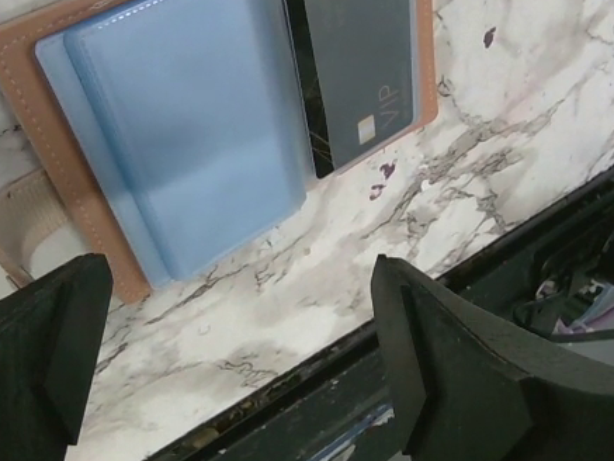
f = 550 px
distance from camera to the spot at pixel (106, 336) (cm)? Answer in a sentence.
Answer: Its depth is about 20.4 cm.
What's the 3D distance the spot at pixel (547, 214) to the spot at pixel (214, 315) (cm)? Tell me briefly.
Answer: Close to 26.8 cm.
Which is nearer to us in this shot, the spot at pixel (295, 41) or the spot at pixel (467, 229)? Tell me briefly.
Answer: The spot at pixel (295, 41), it seems.
